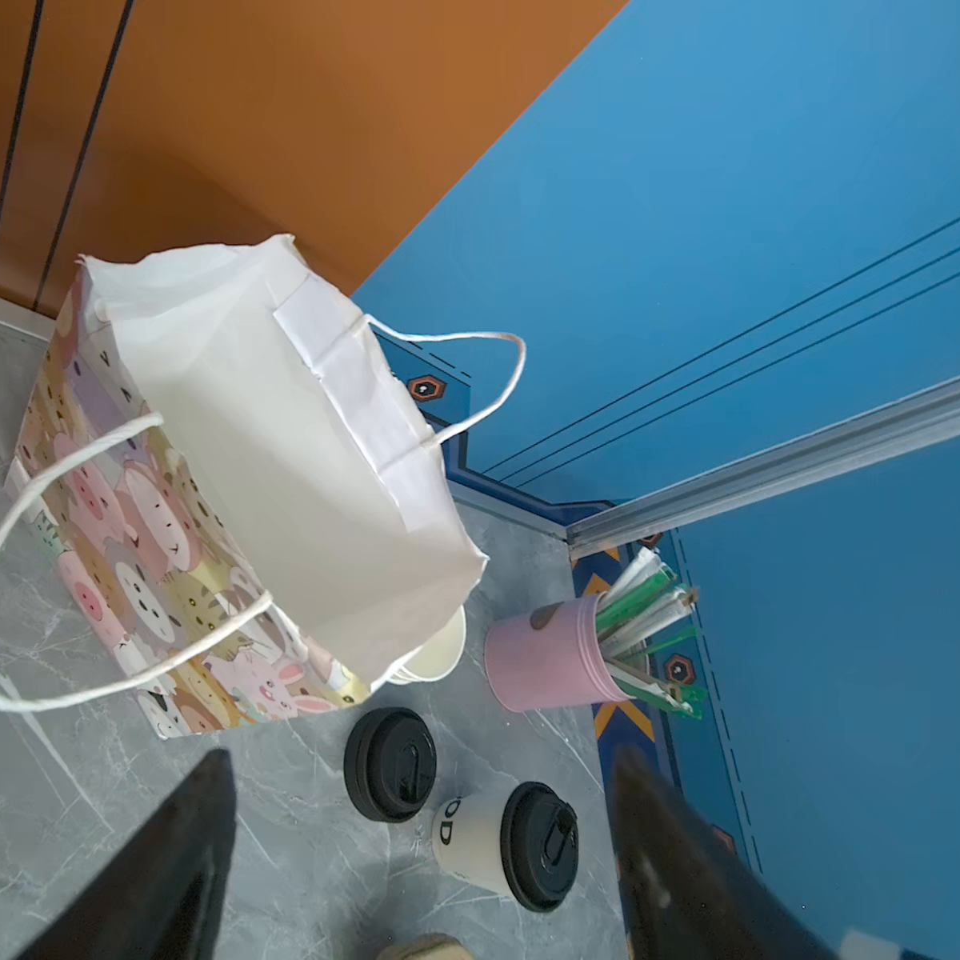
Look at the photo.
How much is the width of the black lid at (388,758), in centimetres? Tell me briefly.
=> Roughly 8.7cm.
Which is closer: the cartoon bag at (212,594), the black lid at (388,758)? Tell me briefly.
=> The cartoon bag, I think.
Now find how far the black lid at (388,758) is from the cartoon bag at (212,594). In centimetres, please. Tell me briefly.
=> Straight line: 29.8cm.
